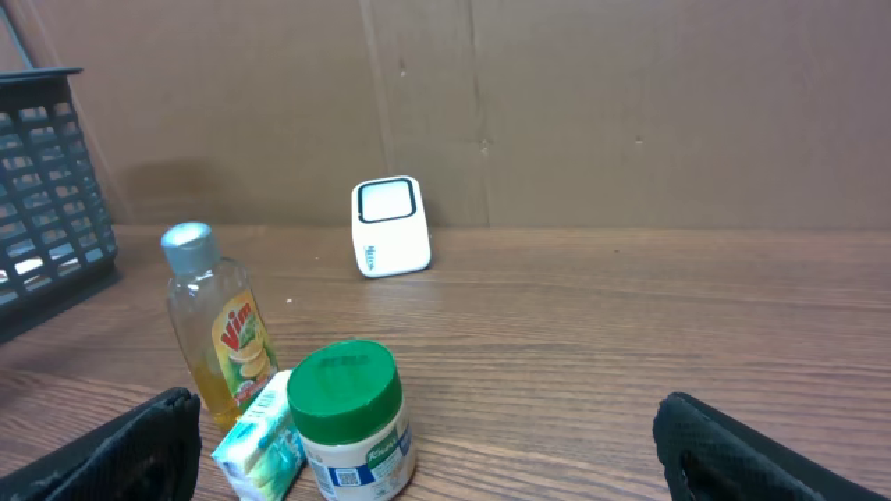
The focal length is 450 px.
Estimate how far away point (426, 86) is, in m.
0.598
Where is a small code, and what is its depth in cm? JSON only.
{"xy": [320, 471], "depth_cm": 26.6}
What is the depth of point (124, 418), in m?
0.076
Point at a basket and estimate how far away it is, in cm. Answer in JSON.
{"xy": [57, 237], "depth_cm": 55.3}
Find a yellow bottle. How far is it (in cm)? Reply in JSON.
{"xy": [212, 305], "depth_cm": 30.3}
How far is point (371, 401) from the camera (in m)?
0.248
